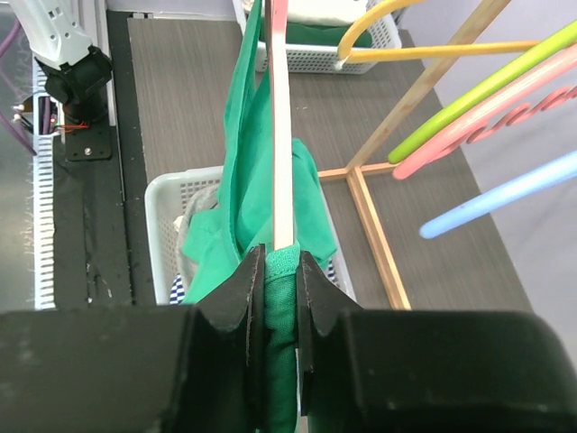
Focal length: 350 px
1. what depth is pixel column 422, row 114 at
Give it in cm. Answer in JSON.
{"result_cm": 84.8}
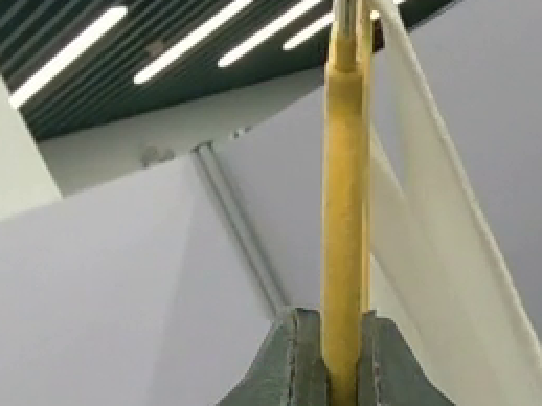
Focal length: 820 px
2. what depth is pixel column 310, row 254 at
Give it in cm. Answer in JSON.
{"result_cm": 117.0}
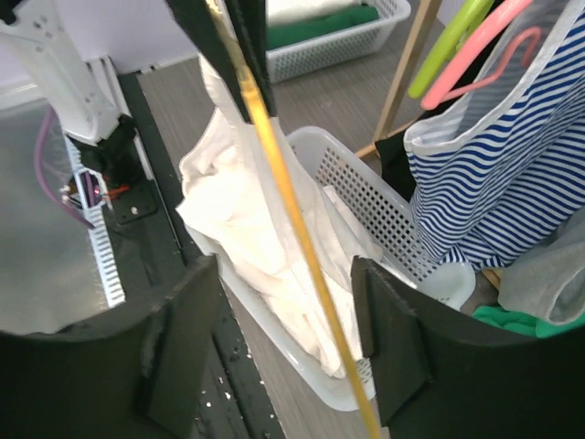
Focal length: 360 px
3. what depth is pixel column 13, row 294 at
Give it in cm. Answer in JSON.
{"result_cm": 55.2}
